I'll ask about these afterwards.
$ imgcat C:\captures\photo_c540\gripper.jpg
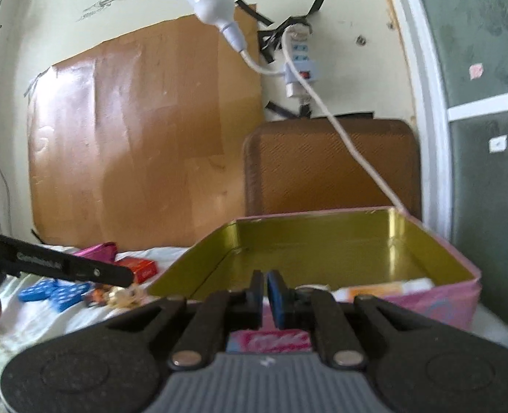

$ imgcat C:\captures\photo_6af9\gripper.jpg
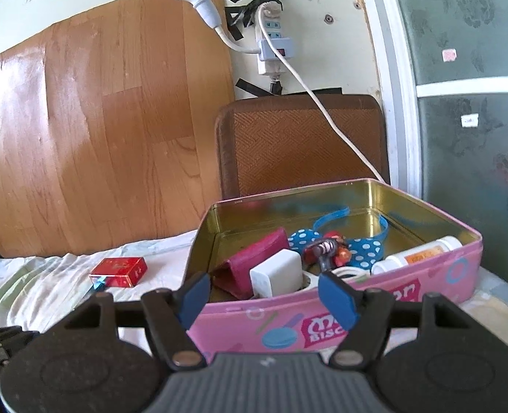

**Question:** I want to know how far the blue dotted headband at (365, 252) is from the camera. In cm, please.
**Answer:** 33.1 centimetres

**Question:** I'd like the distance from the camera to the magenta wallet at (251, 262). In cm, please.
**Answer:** 31.0 centimetres

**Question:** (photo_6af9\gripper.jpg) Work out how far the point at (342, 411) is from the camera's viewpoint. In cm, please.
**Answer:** 3.8 centimetres

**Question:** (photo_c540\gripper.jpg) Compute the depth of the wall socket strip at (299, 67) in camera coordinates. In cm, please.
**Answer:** 45.4 centimetres

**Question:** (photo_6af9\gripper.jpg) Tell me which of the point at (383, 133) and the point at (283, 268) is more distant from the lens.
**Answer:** the point at (383, 133)

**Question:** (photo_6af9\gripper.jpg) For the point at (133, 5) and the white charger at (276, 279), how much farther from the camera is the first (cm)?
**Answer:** 14.5 centimetres

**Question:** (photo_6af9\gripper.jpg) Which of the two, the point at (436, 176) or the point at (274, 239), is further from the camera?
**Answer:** the point at (436, 176)

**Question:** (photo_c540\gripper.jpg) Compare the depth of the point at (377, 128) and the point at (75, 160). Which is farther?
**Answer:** the point at (75, 160)

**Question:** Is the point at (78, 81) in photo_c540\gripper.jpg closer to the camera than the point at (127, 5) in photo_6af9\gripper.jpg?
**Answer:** no

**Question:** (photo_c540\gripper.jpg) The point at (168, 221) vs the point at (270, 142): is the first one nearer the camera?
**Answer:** no

